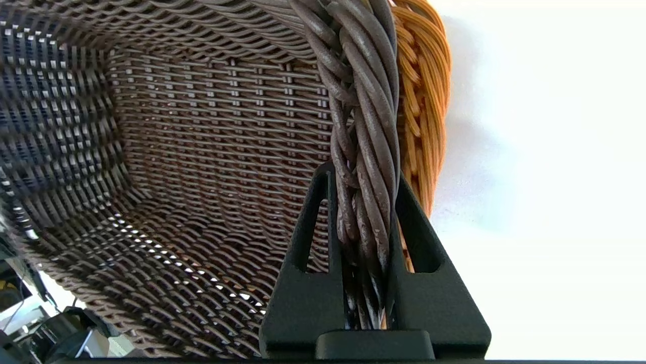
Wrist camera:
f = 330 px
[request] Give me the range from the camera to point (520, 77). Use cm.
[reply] 18.5 cm
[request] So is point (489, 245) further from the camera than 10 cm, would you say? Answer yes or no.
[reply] yes
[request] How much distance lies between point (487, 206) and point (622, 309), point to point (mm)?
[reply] 99 mm
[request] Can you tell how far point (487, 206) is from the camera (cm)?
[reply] 22.3 cm
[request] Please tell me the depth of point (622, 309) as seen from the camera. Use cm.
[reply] 20.2 cm
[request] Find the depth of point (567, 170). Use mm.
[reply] 190 mm
